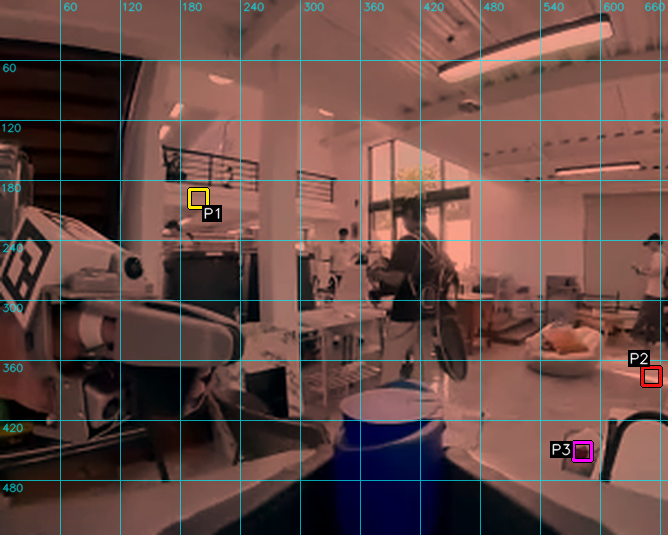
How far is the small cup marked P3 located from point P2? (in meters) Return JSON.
{"value_m": 2.53}
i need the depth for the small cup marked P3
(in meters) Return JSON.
{"value_m": 1.33}
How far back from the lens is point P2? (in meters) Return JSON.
{"value_m": 2.60}
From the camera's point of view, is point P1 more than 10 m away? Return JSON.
{"value": false}
